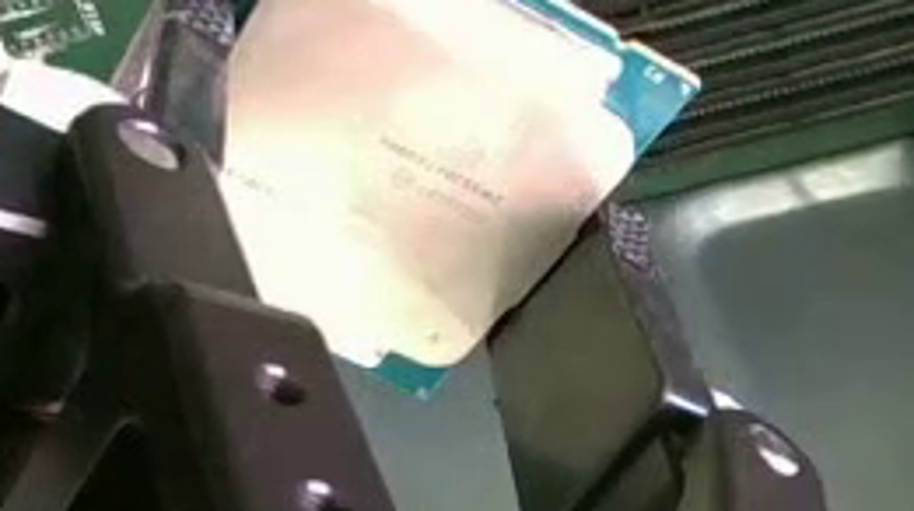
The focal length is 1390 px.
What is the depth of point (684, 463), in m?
0.125
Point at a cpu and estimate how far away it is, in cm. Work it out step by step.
Position in the image: (442, 166)
Edges: (230, 50), (567, 244)
Apparent span = √((567 - 230)² + (244 - 50)²) = 389 px
Actual span ≈ 4.4 cm
Distance = focal length · actual span / apparent span = 1390 · 4.4 / 389 = 15.7 cm
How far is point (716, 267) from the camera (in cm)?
26.2
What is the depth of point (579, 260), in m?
0.153
